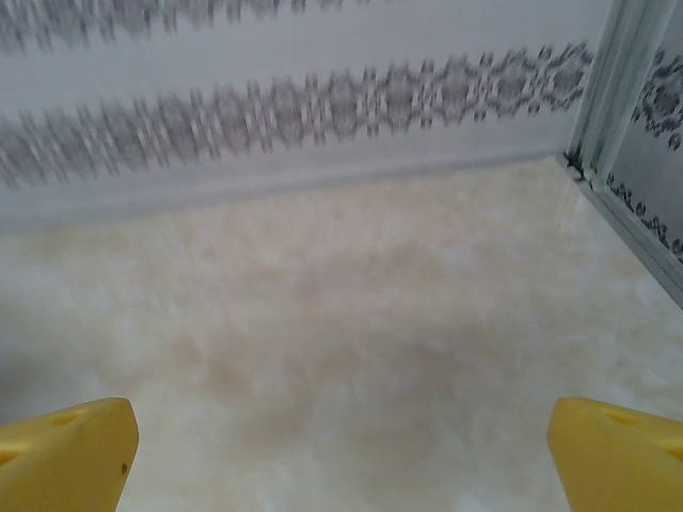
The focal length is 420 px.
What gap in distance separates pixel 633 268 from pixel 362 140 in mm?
291

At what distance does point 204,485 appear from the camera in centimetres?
25.4

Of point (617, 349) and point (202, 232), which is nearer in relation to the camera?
point (617, 349)

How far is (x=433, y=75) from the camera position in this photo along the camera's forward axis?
432 millimetres

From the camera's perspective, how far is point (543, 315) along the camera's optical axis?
32.0 centimetres

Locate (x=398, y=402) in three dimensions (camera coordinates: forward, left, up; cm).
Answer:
(28.1, -3.8, -9.5)

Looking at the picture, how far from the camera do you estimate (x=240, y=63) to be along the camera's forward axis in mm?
412

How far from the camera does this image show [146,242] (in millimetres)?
432

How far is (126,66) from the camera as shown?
40.6 centimetres

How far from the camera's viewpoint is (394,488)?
0.24 metres

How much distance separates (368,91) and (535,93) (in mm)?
183

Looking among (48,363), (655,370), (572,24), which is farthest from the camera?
(572,24)

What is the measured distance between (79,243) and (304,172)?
0.25 m

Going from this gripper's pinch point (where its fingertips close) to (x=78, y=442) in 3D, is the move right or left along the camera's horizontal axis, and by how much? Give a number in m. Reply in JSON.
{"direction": "left", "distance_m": 0.048}

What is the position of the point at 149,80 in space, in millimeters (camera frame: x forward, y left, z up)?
(416, 192, 180)

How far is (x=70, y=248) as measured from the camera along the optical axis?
0.44 metres

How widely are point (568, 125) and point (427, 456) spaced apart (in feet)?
1.35

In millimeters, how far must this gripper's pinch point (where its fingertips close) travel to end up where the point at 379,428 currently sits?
192

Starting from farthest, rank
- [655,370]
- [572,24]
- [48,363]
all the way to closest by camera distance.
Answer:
[572,24] > [48,363] > [655,370]

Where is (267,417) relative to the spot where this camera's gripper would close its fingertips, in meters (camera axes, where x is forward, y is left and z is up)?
(0.189, 0.051, -0.071)

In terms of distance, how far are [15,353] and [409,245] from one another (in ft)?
1.14

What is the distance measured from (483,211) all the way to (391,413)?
23.2 centimetres

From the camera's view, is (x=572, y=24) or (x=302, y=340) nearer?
(x=302, y=340)

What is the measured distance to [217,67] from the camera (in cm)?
41.3

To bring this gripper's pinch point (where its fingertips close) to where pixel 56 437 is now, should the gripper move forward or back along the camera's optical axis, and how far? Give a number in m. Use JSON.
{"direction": "back", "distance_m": 0.021}

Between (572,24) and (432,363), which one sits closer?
(432,363)

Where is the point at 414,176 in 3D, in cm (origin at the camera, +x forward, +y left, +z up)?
(47.4, -8.2, 9.5)
